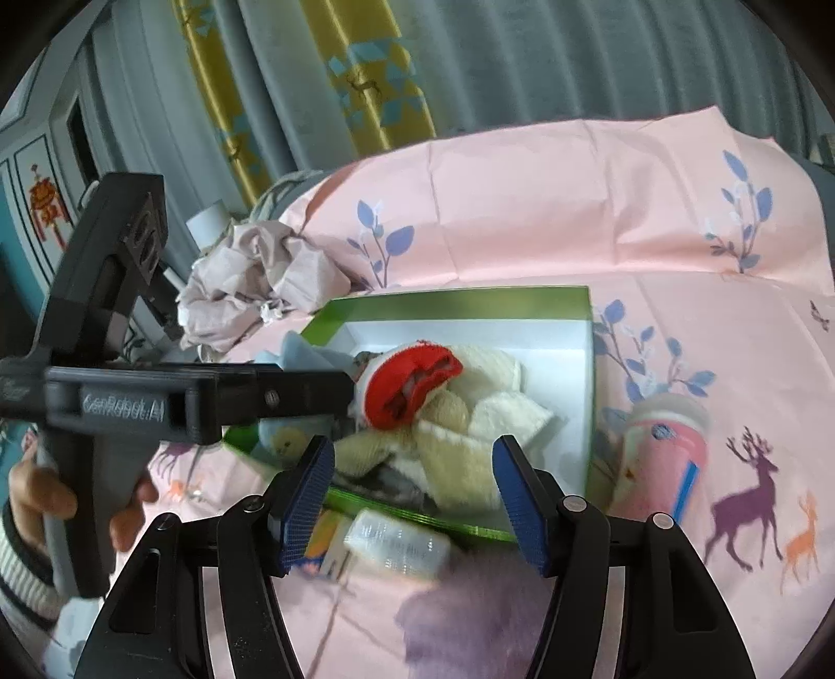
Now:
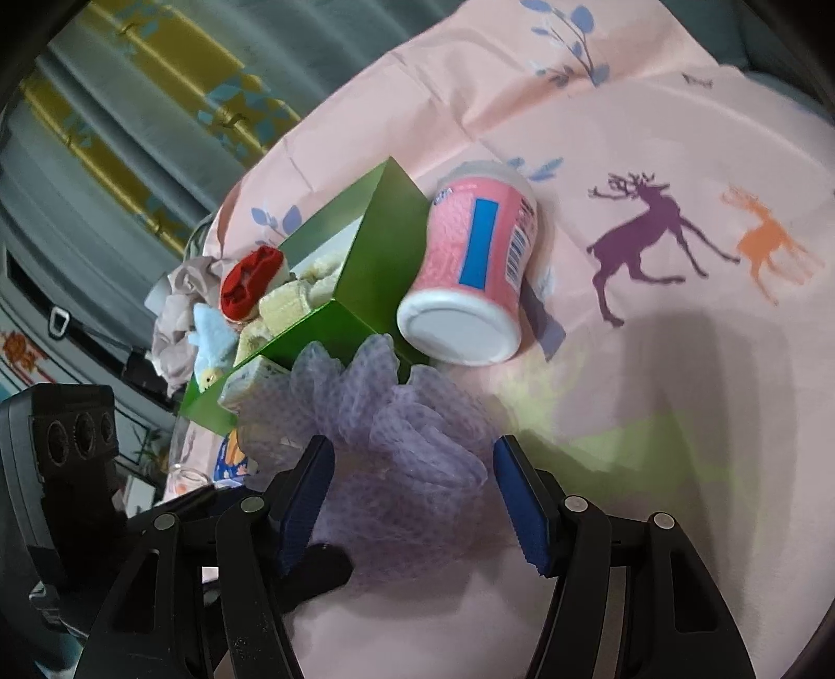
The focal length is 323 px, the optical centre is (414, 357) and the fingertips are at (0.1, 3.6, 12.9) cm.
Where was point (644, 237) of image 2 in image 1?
[746, 514]
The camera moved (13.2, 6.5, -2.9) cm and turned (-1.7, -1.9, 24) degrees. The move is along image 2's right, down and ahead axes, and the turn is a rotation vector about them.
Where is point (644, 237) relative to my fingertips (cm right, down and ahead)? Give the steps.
Same point in image 1: (746, 514)
Lens distortion: too large to triangulate
Depth by eye ≈ 12.8 cm
Right of the camera ≈ 12.0 cm
Down from the camera ≈ -6.3 cm
From the fingertips = (right, down, depth) − fingertips = (12.0, -6.3, 12.8) − (0.1, 3.6, 12.9) = (11.9, -9.9, -0.1) cm
Would closing now pinch that exact spot? no
